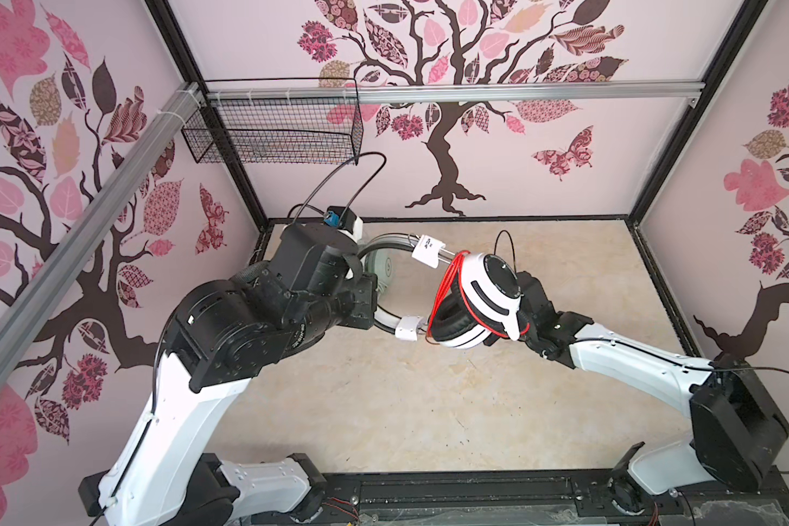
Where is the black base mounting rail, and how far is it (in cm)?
(395, 500), 76.9 cm
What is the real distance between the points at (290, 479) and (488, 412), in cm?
42.8
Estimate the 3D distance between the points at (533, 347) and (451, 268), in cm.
25.7
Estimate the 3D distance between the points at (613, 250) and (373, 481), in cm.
88.6
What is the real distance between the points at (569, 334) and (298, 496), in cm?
49.7
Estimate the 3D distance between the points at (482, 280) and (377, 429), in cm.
53.9
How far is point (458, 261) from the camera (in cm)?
48.7
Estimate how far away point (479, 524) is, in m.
0.739
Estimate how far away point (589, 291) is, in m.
1.072
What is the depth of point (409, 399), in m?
0.884
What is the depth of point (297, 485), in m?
0.612
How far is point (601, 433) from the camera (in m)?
0.844
